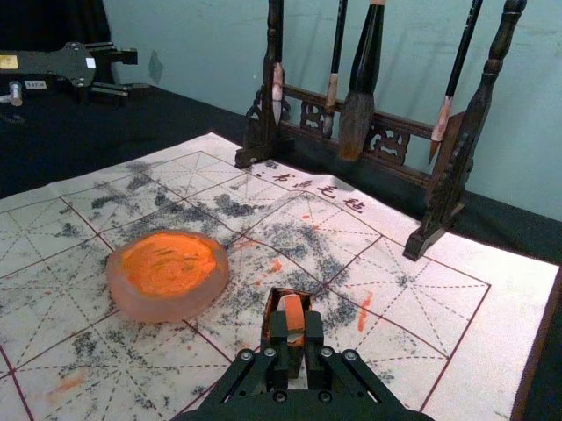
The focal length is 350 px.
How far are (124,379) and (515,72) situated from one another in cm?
44.6

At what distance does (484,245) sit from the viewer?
12.99 inches

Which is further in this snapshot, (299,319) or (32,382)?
(32,382)

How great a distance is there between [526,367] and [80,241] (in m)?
0.372

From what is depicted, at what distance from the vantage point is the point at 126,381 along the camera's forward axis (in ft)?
0.692

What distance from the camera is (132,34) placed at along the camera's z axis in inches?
32.19

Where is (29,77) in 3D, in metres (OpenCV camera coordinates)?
(-0.251, -0.134, 0.345)

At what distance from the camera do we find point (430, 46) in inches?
15.89

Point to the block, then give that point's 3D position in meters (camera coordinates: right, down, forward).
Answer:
(293,310), at (0.007, 0.046, 0.159)

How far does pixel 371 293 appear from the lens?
27.6 cm

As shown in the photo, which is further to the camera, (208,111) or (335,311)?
(208,111)

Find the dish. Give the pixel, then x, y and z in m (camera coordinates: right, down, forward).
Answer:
[167,274], at (-0.088, 0.050, 0.273)

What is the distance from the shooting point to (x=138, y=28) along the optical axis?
0.791m

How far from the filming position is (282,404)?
9.9 centimetres

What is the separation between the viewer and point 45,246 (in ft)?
1.042

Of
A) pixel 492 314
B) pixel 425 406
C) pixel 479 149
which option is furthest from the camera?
pixel 479 149

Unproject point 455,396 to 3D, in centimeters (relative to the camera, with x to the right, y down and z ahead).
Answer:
(10.6, 11.2, 20.6)

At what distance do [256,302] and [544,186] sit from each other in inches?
13.29

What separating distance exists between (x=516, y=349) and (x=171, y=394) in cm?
22.9
